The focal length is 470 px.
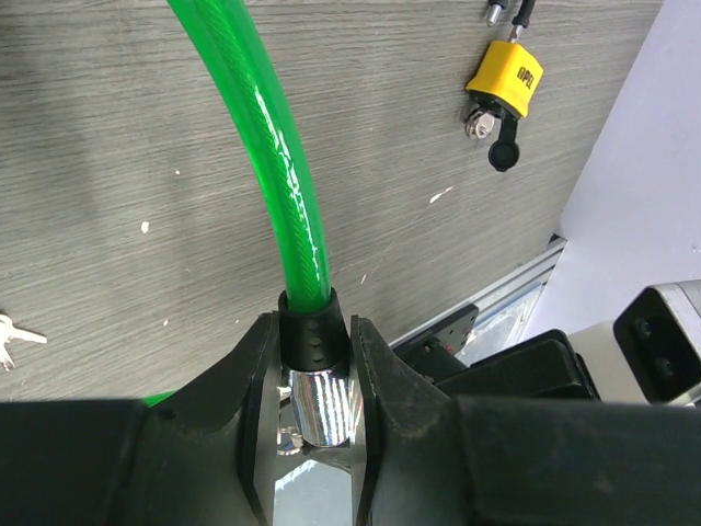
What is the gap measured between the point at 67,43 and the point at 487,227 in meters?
0.40

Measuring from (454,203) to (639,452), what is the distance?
0.38 meters

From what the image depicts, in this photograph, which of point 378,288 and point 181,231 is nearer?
point 181,231

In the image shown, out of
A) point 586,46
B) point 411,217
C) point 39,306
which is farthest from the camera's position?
point 586,46

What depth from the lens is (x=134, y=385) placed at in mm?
257

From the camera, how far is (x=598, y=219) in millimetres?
630

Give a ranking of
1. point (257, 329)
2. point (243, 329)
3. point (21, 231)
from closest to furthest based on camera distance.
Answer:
point (257, 329) < point (21, 231) < point (243, 329)

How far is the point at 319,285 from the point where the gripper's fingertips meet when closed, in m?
0.03

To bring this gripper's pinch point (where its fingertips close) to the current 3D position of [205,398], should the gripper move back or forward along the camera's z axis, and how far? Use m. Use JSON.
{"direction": "back", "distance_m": 0.072}

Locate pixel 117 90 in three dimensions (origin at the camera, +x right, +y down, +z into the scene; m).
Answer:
(-0.088, -0.065, 0.172)

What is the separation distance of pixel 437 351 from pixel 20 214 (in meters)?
0.40

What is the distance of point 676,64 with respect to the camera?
520 millimetres

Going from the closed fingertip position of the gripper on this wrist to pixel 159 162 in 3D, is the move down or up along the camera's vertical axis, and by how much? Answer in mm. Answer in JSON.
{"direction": "up", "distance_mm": 62}

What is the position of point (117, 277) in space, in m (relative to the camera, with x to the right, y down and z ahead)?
(-0.109, 0.007, 0.214)

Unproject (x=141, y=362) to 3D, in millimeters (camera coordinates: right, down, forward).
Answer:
(-115, 54, 252)

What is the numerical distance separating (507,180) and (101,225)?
359 mm

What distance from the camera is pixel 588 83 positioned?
0.46 m

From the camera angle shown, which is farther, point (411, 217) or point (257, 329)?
point (411, 217)

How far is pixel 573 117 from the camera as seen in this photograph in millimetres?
471

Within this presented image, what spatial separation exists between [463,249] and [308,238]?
0.37 meters

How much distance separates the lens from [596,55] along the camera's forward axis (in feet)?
1.42

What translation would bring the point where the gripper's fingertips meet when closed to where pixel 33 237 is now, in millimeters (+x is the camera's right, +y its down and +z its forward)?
(-112, -29, 29)

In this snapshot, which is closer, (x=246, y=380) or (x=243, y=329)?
(x=246, y=380)

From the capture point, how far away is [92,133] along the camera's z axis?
17.3cm

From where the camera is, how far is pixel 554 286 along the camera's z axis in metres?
0.71

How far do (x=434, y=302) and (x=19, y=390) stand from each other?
0.36 meters

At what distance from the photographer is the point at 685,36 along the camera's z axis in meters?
0.51
